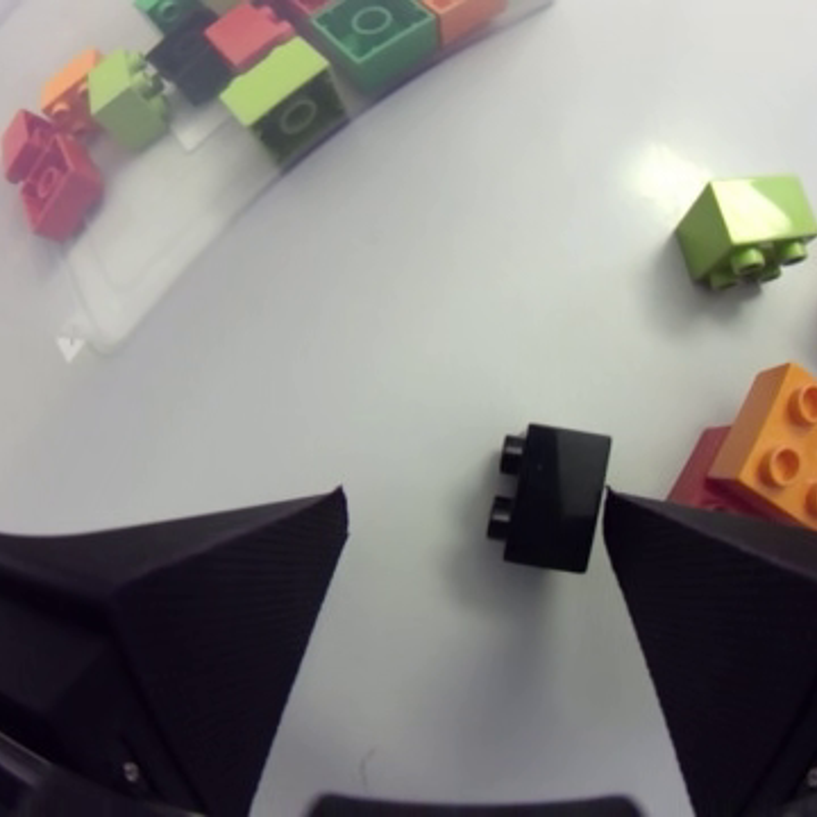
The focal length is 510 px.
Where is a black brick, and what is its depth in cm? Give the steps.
Location: (550, 493)
Edges: (535, 565), (560, 427)
Apparent size = √((560 - 535)² + (565 - 427)²) = 140 px
Real size ≈ 3.0 cm
Depth = focal length · real size / apparent size = 510 · 3.0 / 140 = 10.9 cm
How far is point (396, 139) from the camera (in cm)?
15.9
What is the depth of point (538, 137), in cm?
15.6
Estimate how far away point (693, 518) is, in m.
0.072
